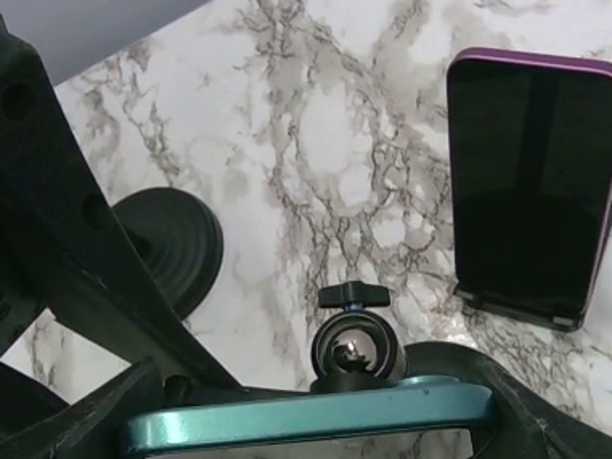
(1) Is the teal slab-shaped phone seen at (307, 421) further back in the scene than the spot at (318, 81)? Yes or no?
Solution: No
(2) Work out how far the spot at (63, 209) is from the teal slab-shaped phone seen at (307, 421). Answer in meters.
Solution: Around 0.081 m, point to point.
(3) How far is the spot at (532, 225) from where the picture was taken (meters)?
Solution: Maybe 0.293 m.
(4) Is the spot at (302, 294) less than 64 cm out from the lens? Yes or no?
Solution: Yes
